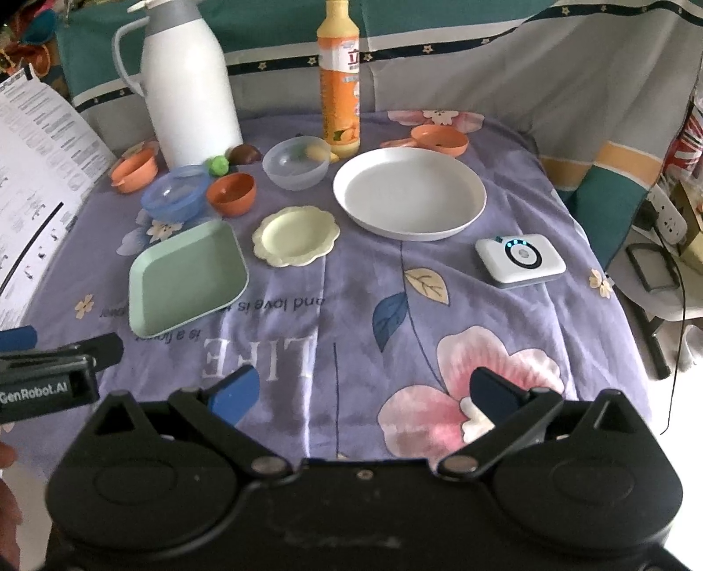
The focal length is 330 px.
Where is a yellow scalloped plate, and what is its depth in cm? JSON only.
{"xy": [298, 234], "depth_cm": 36.3}
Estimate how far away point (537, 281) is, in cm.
30.2
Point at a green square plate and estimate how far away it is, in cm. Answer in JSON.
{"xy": [193, 274], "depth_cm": 33.2}
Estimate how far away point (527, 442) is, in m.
0.063
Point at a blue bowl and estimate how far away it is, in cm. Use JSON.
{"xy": [162, 199], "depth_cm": 39.0}
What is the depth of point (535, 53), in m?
0.386
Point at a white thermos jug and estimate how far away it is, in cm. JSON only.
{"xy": [184, 88], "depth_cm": 35.6}
